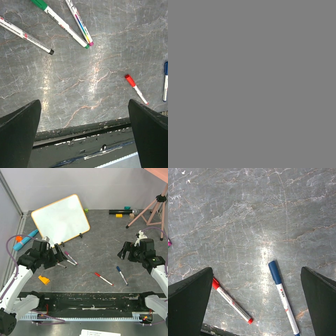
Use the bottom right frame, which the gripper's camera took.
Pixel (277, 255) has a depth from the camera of twenty-seven centimetres.
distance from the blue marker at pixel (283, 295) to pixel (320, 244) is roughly eleven centimetres
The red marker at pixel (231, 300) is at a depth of thirty-one centimetres.
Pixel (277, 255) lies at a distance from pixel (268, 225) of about five centimetres.
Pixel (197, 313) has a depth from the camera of eleven centimetres.
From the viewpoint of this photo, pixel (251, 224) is twenty-eight centimetres away.
